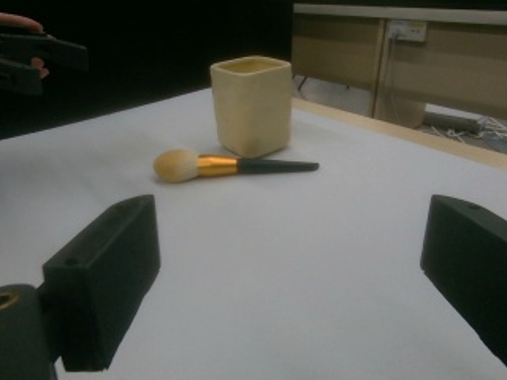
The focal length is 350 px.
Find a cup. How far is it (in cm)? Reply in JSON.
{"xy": [249, 78], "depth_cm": 38.5}
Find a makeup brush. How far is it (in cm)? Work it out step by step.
Location: (179, 165)
Opposite edges: (154, 165), (317, 165)
Size in pixels = 317 - 154 = 163 px
Physical size ≈ 19.1 cm
Depth = focal length · physical size / size in pixels = 350 · 19.1 / 163 = 41.0 cm
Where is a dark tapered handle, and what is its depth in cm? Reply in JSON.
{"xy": [249, 165], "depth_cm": 40.7}
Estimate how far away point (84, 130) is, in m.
0.557
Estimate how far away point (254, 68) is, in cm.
46.7
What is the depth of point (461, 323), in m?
0.227
